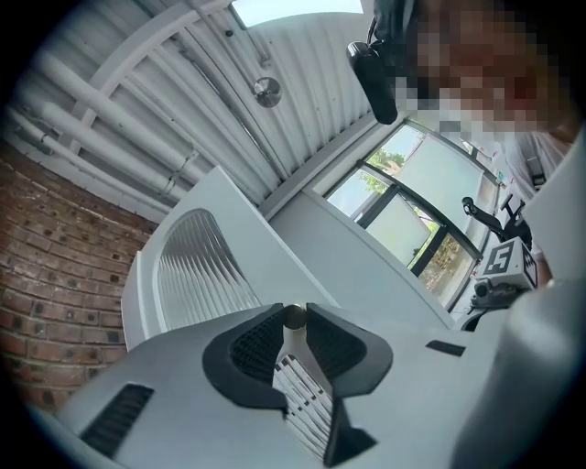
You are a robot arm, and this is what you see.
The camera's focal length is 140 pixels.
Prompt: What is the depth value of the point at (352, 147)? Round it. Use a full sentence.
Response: The point at (352, 147) is at a depth of 5 ft.

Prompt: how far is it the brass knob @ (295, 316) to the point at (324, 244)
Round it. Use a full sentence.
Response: The brass knob @ (295, 316) and the point at (324, 244) sit about 4 ft from each other.

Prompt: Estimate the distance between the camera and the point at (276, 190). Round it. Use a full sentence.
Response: The depth of the point at (276, 190) is 5 ft.

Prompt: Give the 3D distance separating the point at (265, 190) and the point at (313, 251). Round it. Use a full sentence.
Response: The point at (265, 190) and the point at (313, 251) sit about 3 ft from each other.

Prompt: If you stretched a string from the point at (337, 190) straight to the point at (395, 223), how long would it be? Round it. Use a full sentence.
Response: The segment joining the point at (337, 190) and the point at (395, 223) has a length of 3 ft.

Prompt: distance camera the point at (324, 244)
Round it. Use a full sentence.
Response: The point at (324, 244) has a depth from the camera of 5 ft.

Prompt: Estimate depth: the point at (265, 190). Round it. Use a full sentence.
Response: The camera is separated from the point at (265, 190) by 5 ft.

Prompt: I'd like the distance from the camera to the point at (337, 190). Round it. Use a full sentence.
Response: In camera coordinates, the point at (337, 190) has a depth of 6 ft.

